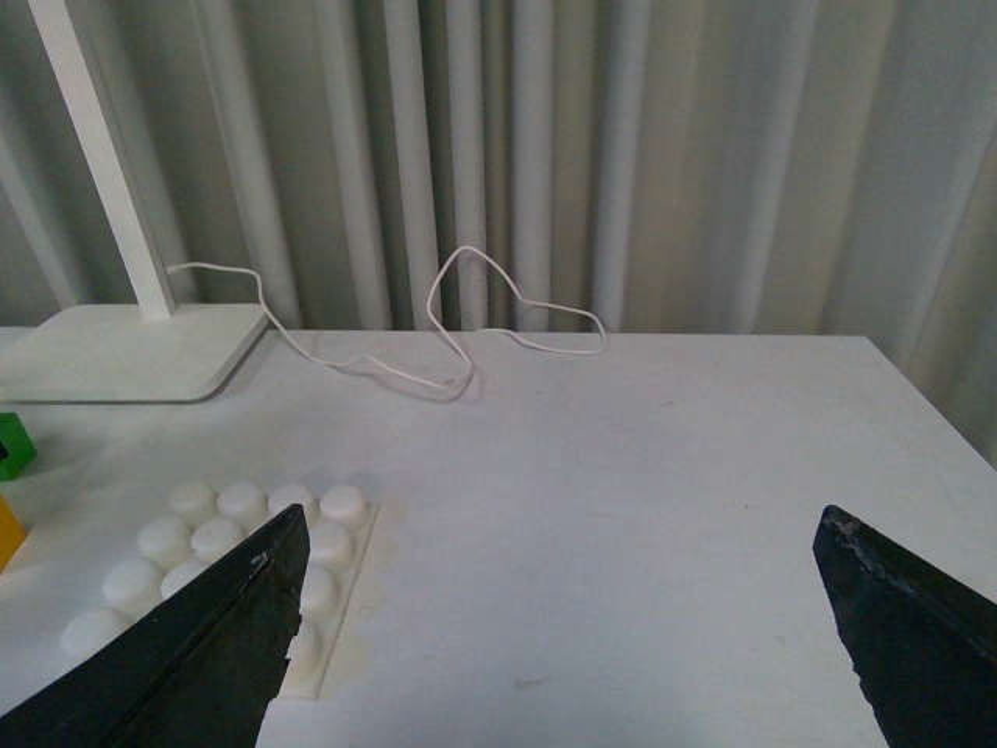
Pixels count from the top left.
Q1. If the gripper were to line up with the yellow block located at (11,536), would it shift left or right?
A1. left

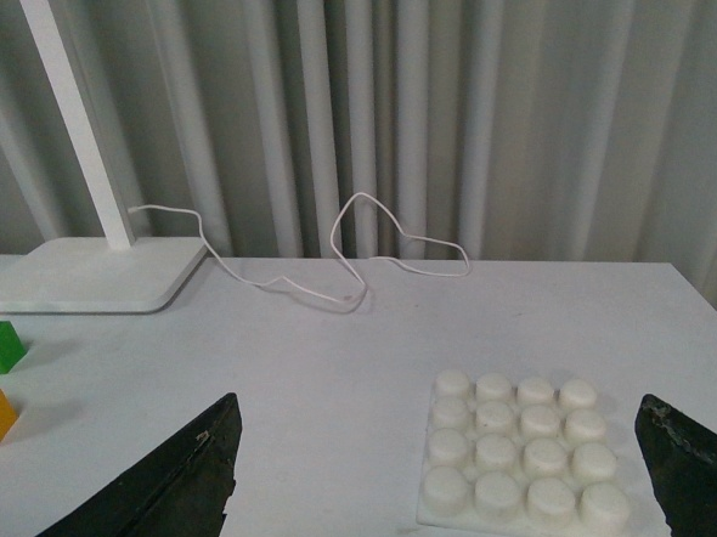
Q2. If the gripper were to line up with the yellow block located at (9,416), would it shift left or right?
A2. left

